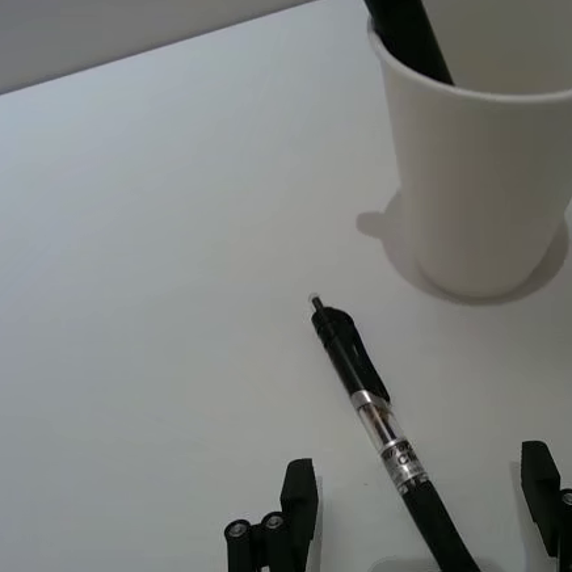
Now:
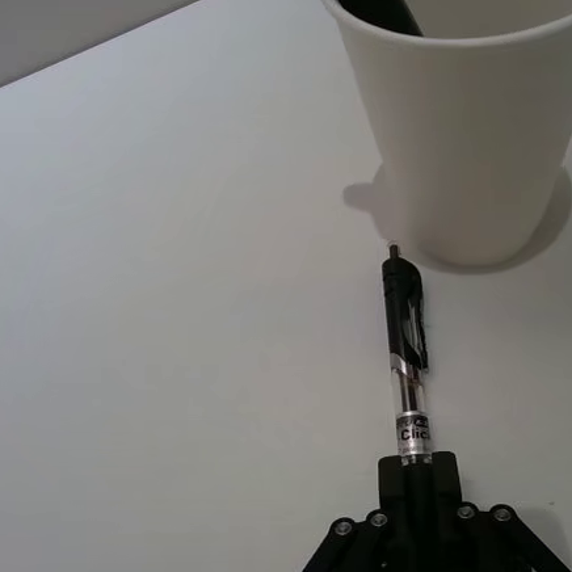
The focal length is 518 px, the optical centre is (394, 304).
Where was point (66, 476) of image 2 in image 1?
[59, 496]
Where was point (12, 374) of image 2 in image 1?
[11, 394]
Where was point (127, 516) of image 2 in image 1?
[119, 537]
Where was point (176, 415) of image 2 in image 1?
[173, 442]
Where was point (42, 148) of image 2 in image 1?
[58, 181]
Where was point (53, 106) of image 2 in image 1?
[71, 143]
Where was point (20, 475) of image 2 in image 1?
[12, 493]
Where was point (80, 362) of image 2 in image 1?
[81, 387]
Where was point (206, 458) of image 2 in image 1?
[200, 485]
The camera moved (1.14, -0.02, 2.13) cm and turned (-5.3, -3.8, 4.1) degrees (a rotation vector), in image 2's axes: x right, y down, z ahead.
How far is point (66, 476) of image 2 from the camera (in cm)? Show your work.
Match in image 1: (59, 496)
Lens distortion: small
Without the rotation = (59, 496) rotated by (5.3, 3.8, -4.1) degrees = (127, 458)
Parallax in x = 127 - 66 = 61 px
Pixels from centre = 127 - 394 = -267 px
Depth = (focal length · move right - pixels from centre · move ahead) / parallax = (518 · 1.14 - (-267) · 2.13) / 61 = (590.52 - (-568.71)) / 61 = 1159.23 / 61 = 19.0 cm
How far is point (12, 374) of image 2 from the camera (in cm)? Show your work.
Match in image 1: (11, 394)
Lens distortion: too large to triangulate
Estimated depth ≈ 21.4 cm
